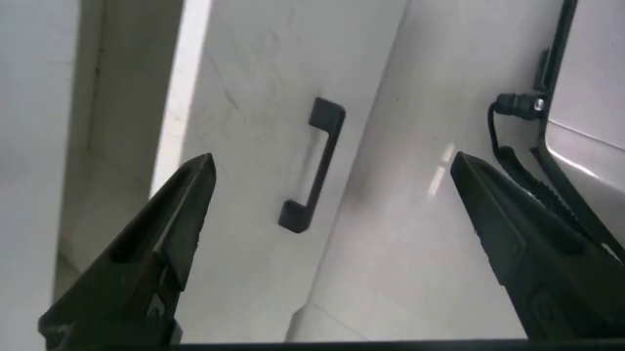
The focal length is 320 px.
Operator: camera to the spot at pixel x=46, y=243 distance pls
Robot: About 22 cm.
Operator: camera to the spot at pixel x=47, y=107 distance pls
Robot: About 19 cm.
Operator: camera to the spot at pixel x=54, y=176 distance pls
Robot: About 21 cm.
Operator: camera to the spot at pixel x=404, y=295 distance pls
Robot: About 63 cm.
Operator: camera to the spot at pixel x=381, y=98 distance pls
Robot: About 65 cm.
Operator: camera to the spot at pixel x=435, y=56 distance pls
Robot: About 59 cm.
